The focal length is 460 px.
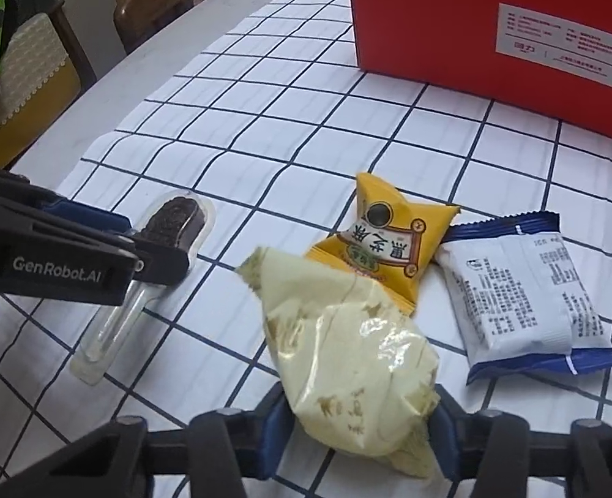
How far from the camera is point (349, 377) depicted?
115 mm

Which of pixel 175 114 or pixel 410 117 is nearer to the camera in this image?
pixel 410 117

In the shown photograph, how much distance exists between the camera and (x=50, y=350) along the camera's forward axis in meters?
0.21

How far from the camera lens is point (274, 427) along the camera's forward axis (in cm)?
11.0

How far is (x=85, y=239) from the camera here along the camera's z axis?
5.47 inches

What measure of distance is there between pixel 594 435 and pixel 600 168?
0.686 feet

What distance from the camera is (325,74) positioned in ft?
1.07

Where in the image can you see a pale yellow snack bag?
(351,348)

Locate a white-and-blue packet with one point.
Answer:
(523, 291)

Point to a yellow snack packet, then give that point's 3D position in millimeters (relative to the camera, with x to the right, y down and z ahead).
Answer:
[382,243], at (32, -2, 191)

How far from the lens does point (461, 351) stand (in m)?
0.17

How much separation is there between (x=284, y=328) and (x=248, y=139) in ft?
0.63

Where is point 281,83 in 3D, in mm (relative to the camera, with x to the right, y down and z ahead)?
(-21, -125, 330)

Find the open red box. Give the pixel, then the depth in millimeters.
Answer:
[565, 29], 205 millimeters

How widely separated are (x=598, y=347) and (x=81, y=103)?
45.5 cm

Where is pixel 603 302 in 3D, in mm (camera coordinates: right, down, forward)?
(134, 23, 174)

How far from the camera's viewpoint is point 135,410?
0.18 m

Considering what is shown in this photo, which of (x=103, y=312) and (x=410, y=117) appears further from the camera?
(x=410, y=117)

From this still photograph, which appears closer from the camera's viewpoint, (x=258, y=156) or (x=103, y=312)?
(x=103, y=312)

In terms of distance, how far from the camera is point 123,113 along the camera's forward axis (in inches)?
13.91

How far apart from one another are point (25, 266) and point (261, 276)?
0.07 metres
